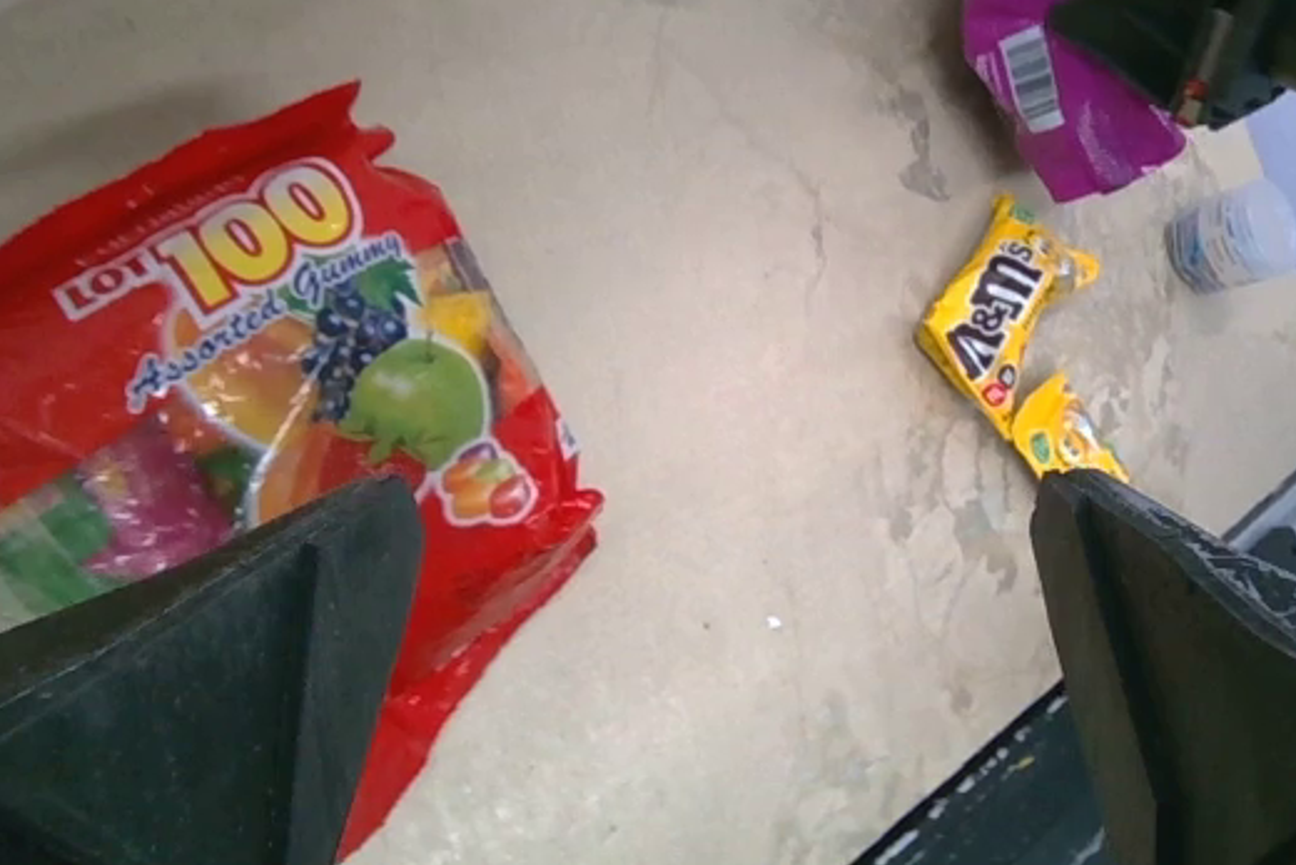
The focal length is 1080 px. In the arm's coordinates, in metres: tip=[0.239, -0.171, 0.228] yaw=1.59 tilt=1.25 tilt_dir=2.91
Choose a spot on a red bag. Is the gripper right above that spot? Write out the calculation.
Red bag: pixel (223, 342)
Where the gripper would land: (304, 594)
Offset right in the image ≈ -0.045 m
Offset up in the image ≈ 0.048 m
Image right, in the arm's axes = (cos(yaw), sin(yaw)) = (cos(1.59), sin(1.59)) = (-0.019, 1.000)
Image up, in the arm's axes = (-sin(yaw), cos(yaw)) = (-1.000, -0.019)
Move = offset right × image right + offset up × image up = -0.045 × (-0.019, 1.000) + 0.048 × (-1.000, -0.019) = (-0.047, -0.046) m
Goal = tip + move = (0.239, -0.171) + (-0.047, -0.046) = (0.192, -0.217) m
Distance to move = √((-0.047)² + (-0.046)²) = 0.066 m
Lined up (within 0.02 m)? 0.066 ≥ 0.02, so no
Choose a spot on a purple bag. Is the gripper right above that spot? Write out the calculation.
Purple bag: pixel (1097, 135)
Where the gripper would land: (304, 594)
Offset right in the image ≈ 0.299 m
Offset up in the image ≈ 0.216 m
Image right, in the arm's axes = (cos(yaw), sin(yaw)) = (cos(1.59), sin(1.59)) = (-0.019, 1.000)
Image up, in the arm's axes = (-sin(yaw), cos(yaw)) = (-1.000, -0.019)
Move = offset right × image right + offset up × image up = 0.299 × (-0.019, 1.000) + 0.216 × (-1.000, -0.019) = (-0.222, 0.295) m
Goal = tip + move = (0.239, -0.171) + (-0.222, 0.295) = (0.017, 0.124) m
Distance to move = √((-0.222)² + 0.295²) = 0.369 m
Lined up (within 0.02 m)? 0.369 ≥ 0.02, so no
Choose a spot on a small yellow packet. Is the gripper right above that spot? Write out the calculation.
Small yellow packet: pixel (1023, 267)
Where the gripper would land: (304, 594)
Offset right in the image ≈ 0.293 m
Offset up in the image ≈ 0.163 m
Image right, in the arm's axes = (cos(yaw), sin(yaw)) = (cos(1.59), sin(1.59)) = (-0.019, 1.000)
Image up, in the arm's axes = (-sin(yaw), cos(yaw)) = (-1.000, -0.019)
Move = offset right × image right + offset up × image up = 0.293 × (-0.019, 1.000) + 0.163 × (-1.000, -0.019) = (-0.169, 0.290) m
Goal = tip + move = (0.239, -0.171) + (-0.169, 0.290) = (0.070, 0.119) m
Distance to move = √((-0.169)² + 0.290²) = 0.336 m
Lined up (within 0.02 m)? 0.336 ≥ 0.02, so no
